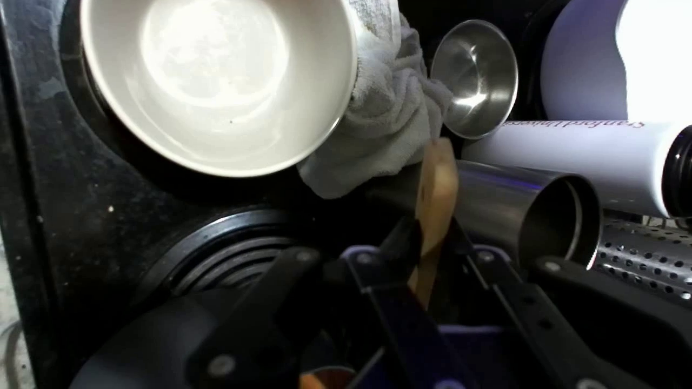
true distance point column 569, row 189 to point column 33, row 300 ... 377 mm
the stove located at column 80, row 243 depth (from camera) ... 294 mm
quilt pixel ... Not found
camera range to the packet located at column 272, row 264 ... Packet not visible
